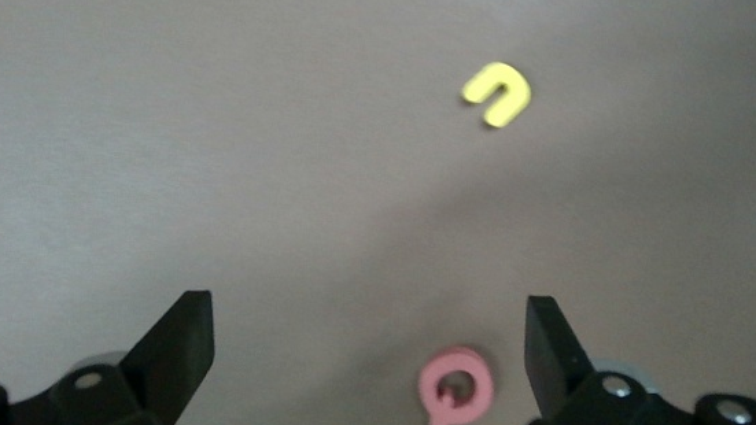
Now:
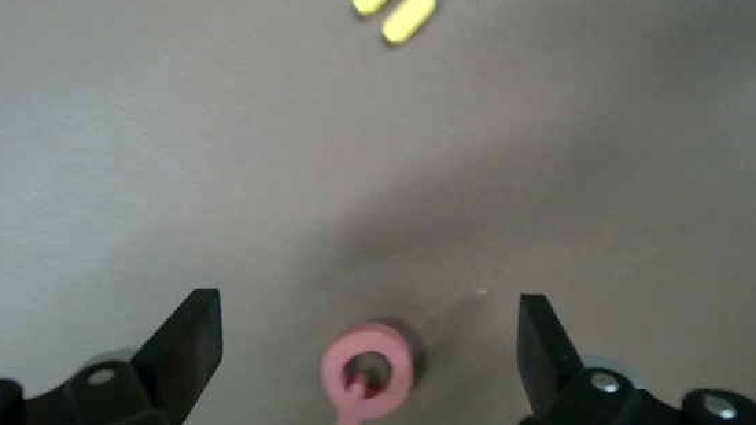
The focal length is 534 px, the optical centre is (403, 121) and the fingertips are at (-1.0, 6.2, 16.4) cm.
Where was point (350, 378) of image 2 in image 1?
[441, 391]
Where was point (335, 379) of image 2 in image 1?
[429, 392]
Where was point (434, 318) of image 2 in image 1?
[509, 345]
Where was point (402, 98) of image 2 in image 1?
[494, 169]
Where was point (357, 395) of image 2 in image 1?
[447, 405]
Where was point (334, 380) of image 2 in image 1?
[428, 394]
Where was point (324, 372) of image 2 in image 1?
[421, 385]
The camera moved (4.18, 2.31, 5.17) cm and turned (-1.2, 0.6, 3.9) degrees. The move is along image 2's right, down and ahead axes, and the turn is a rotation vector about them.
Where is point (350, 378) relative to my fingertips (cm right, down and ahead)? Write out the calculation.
Match in image 1: (441, 391)
Lens distortion: small
With the camera's turn undone = (441, 391) rotated by (1.2, -0.6, -3.9) degrees = (453, 374)
Shift in x = 453 - 350 = 103 px
Pixels from centre = 453 - 403 = 50 px
Depth = (focal length · move right - pixels from centre · move ahead) / shift = (534 · 4.18 - 50 · 5.17) / 103 = (2232.12 - 258.5) / 103 = 1973.62 / 103 = 19.2 cm
Right of the camera = (x - centre x) · depth / focal length = (350 - 403) · 19.2 / 534 = -1.9 cm
Down from the camera = (y - centre y) · depth / focal length = (378 - 121) · 19.2 / 534 = 9.2 cm
From the fingertips = (right, down, depth) - fingertips = (-1.9, 9.2, 19.2) - (-1.0, 6.2, 16.4) = (-0.9, 3.0, 2.8) cm
Between the fingers? no
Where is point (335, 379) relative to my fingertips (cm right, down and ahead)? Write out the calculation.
Match in image 1: (429, 392)
Lens distortion: small
With the camera's turn undone = (429, 392) rotated by (1.2, -0.6, -3.9) degrees = (441, 376)
Shift in x = 441 - 335 = 106 px
Pixels from centre = 441 - 403 = 38 px
Depth = (focal length · move right - pixels from centre · move ahead) / shift = (534 · 4.18 - 38 · 5.17) / 106 = (2232.12 - 196.46) / 106 = 2035.66 / 106 = 19.2 cm
Right of the camera = (x - centre x) · depth / focal length = (335 - 403) · 19.2 / 534 = -2.4 cm
Down from the camera = (y - centre y) · depth / focal length = (379 - 121) · 19.2 / 534 = 9.3 cm
From the fingertips = (right, down, depth) - fingertips = (-2.4, 9.3, 19.2) - (-1.0, 6.2, 16.4) = (-1.4, 3.1, 2.8) cm
Between the fingers? no
